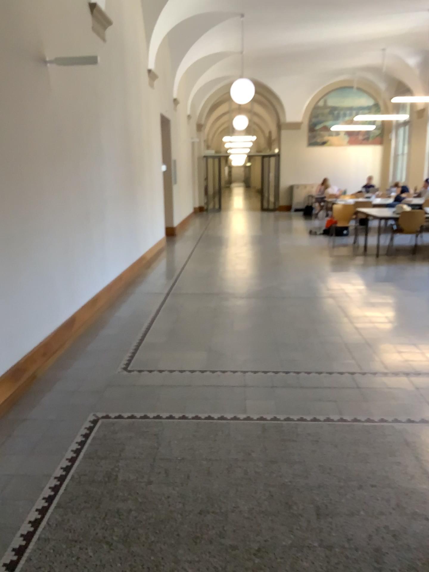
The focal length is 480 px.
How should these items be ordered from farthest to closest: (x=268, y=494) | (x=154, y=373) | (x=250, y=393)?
1. (x=154, y=373)
2. (x=250, y=393)
3. (x=268, y=494)

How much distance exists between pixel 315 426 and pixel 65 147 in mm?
3176

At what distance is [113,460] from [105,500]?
309mm

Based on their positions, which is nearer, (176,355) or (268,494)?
(268,494)

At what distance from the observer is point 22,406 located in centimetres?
318

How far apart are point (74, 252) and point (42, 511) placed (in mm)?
2731

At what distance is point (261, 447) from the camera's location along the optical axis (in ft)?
8.76

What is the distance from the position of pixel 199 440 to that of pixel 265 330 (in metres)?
1.99

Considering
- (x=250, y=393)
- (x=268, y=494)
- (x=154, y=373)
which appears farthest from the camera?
(x=154, y=373)

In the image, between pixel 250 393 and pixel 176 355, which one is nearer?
pixel 250 393

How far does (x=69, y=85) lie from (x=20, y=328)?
2.38 metres

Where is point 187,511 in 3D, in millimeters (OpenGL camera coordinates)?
(-117, -1050, -2176)

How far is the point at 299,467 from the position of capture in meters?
2.48

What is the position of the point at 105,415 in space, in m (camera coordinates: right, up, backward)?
(-0.68, -0.86, -3.03)

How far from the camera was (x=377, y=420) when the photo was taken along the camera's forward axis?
294 centimetres

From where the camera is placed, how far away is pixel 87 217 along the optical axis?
493cm

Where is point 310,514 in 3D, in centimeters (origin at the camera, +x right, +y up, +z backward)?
(43, -105, -215)

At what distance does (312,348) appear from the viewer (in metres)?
4.13

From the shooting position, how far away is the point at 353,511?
2.16 m

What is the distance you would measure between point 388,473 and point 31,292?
2698 millimetres

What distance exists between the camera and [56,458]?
2.59 meters

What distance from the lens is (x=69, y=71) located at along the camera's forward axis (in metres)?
4.45

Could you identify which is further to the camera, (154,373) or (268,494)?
(154,373)
